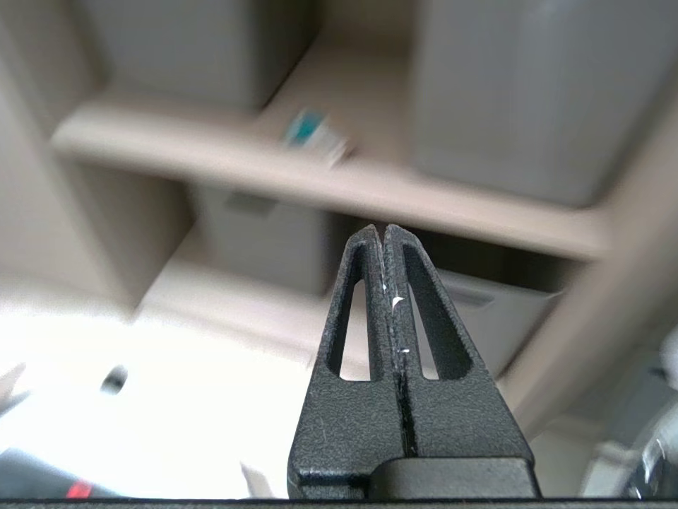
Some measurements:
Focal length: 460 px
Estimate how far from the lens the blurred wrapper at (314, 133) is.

648mm

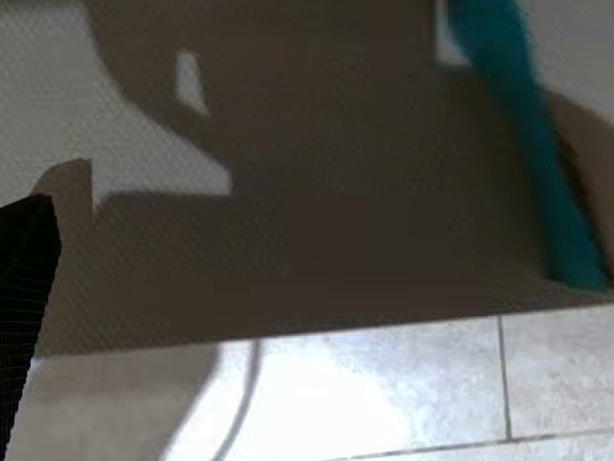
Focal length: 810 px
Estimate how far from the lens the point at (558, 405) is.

640mm

